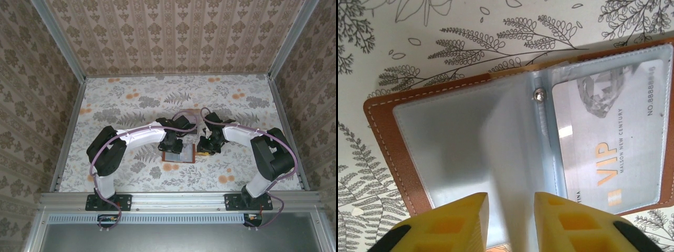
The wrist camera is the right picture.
Vertical offset of the pale sleeve leaf located at (508, 147) w.r.t. gripper axis, gripper frame. (Unit: centimeters) Leave out the unit. Use signs: + is up.
1.6

would 1cm of forward travel leave the gripper short of the pale sleeve leaf located at (508, 147)
yes

